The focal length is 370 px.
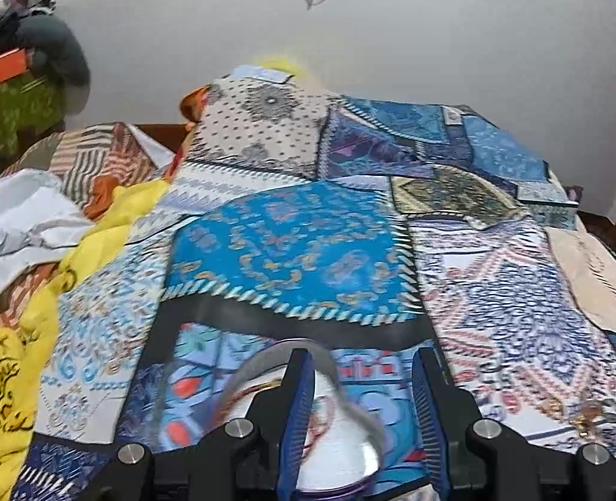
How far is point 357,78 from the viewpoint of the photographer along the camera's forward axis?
1396 millimetres

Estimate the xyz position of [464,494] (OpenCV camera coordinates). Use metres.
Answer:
(0.029, 0.049, 0.056)

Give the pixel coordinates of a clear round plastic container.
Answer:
[321, 438]

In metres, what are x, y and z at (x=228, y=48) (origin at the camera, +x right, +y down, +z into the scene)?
(-0.349, -0.813, 1.302)

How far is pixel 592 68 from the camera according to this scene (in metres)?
1.226

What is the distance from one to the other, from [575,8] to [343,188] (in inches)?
64.14

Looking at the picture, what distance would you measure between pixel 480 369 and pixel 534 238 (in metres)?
0.197

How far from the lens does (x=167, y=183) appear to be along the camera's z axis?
54.9 cm

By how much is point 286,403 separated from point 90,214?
812 millimetres

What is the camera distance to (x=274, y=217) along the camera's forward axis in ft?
1.202

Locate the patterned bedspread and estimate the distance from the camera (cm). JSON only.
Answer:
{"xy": [513, 300], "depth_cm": 26.0}

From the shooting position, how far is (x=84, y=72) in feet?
4.091

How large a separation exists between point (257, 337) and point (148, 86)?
1517mm

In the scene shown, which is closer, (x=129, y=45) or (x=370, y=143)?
(x=370, y=143)

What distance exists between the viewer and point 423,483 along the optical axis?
16.1cm

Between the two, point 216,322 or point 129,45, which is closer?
point 216,322

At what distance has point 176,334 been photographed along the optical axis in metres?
0.248

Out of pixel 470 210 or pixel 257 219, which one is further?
pixel 470 210

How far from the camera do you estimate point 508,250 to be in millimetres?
325
